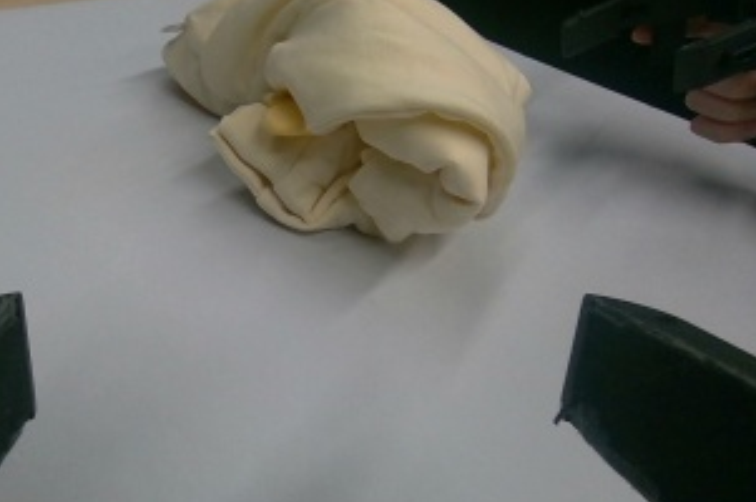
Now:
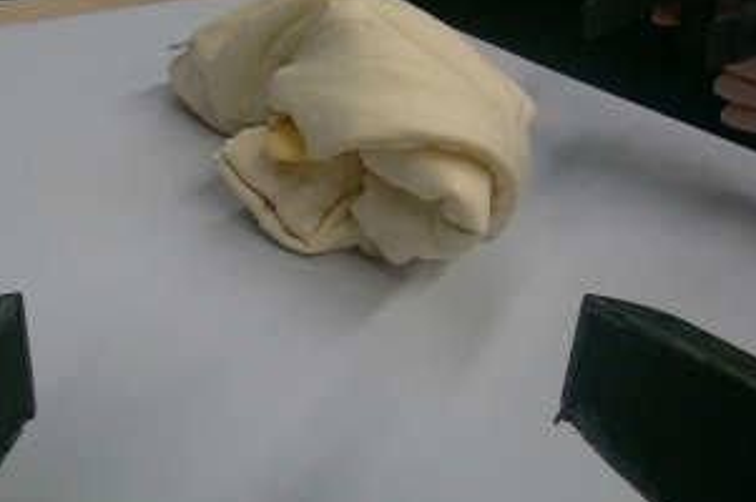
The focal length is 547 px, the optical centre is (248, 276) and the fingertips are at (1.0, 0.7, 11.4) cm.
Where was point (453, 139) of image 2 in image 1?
[451, 108]
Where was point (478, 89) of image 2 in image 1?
[474, 62]
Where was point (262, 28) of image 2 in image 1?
[258, 7]
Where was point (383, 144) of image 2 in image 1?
[381, 114]
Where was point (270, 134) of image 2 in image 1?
[266, 110]
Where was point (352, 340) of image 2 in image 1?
[350, 320]
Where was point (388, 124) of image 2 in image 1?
[386, 94]
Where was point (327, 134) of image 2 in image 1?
[326, 105]
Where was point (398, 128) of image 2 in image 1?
[396, 97]
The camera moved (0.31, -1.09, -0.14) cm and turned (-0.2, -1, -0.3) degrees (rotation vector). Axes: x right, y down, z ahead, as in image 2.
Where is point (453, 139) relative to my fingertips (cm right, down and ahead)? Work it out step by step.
In image 1: (451, 108)
Lens distortion: small
Corrected for the turn = (451, 108) rotated by (0.2, 1, 0.3) degrees = (463, 106)
Parallax in y = 106 - 139 = -33 px
Pixels from centre = 106 - 276 = -170 px
Depth = (focal length * move down - pixels from centre * move ahead) / parallax = (547 * (-1.09) - (-170) * (-0.14)) / (-33) = (-596.23 - 23.8) / (-33) = -620.03 / (-33) = 18.8 cm
Right of the camera = (x - centre x) * depth / focal length = (453 - 248) * 18.8 / 547 = 7.0 cm
Down from the camera = (y - centre y) * depth / focal length = (139 - 276) * 18.8 / 547 = -4.7 cm
From the fingertips = (right, down, depth) - fingertips = (7.0, -4.7, 18.8) - (1.0, 0.7, 11.4) = (6.0, -5.4, 7.4) cm
Would closing now pinch that exact spot? no
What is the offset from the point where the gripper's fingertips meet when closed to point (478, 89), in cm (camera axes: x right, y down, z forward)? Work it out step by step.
In image 1: (474, 62)
Lens distortion: small
Corrected for the turn = (474, 62) rotated by (0.2, 1, 0.3) degrees = (487, 59)
Parallax in y = 59 - 89 = -30 px
Pixels from centre = 59 - 276 = -217 px
Depth = (focal length * move down - pixels from centre * move ahead) / parallax = (547 * (-1.09) - (-217) * (-0.14)) / (-30) = (-596.23 - 30.38) / (-30) = -626.61 / (-30) = 20.9 cm
Right of the camera = (x - centre x) * depth / focal length = (478 - 248) * 20.9 / 547 = 8.8 cm
Down from the camera = (y - centre y) * depth / focal length = (89 - 276) * 20.9 / 547 = -7.1 cm
From the fingertips = (right, down, depth) - fingertips = (8.8, -7.1, 20.9) - (1.0, 0.7, 11.4) = (7.8, -7.8, 9.5) cm
Would closing now pinch that exact spot? no
